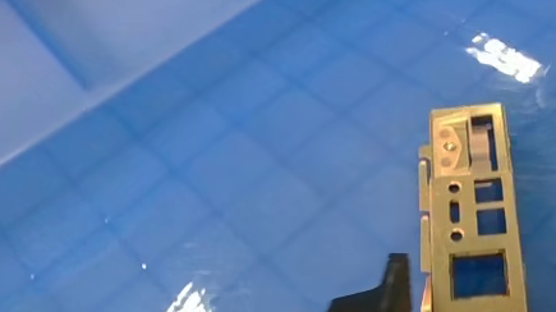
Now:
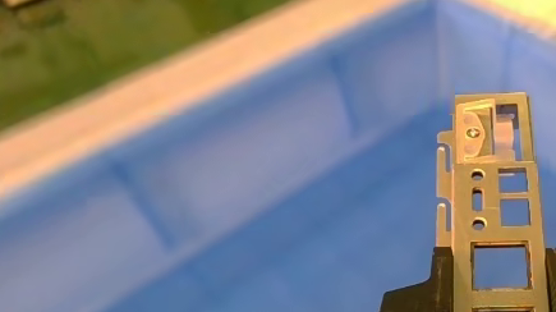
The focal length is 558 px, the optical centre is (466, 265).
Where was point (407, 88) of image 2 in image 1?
out of view
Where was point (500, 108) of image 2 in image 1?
moved
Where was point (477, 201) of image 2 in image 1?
moved
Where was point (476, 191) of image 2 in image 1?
moved
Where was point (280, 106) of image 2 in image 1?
out of view
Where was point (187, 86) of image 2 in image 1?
out of view
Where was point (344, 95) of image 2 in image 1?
out of view
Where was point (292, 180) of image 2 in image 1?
[226, 10]
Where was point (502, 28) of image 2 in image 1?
out of view
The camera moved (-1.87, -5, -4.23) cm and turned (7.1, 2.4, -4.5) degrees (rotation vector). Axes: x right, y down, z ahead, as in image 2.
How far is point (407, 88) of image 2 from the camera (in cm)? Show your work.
In image 1: out of view, so can't triangulate
Depth by eye ≈ 34.6 cm
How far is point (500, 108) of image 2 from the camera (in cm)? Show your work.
In image 1: it moved, so can't triangulate
Depth by eye ≈ 19.0 cm
